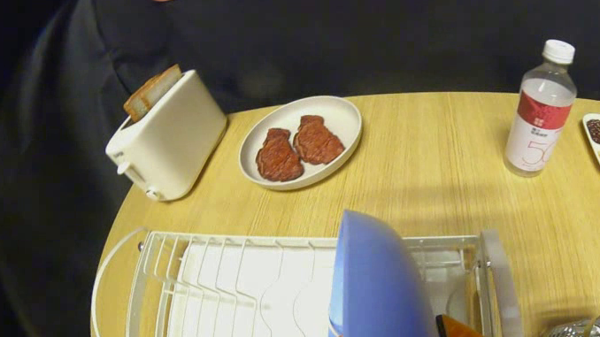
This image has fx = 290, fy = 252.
Weighing the toaster located at (169,135) against the wooden worktop located at (443,163) for camera distance, the nearer is the wooden worktop.
Taking depth into account, the wooden worktop located at (443,163) and the toaster located at (169,135) are 41.6 cm apart.
The depth gap between the spot at (414,22) and the farther spot at (358,43) is 8.0 cm.
The spot at (245,305) has a depth from the camera of 29.5 cm.
Of the spot at (270,330) and the spot at (339,94), the one sitting further away is the spot at (339,94).
The z-distance from the camera to the spot at (486,65) is 41.8 cm.
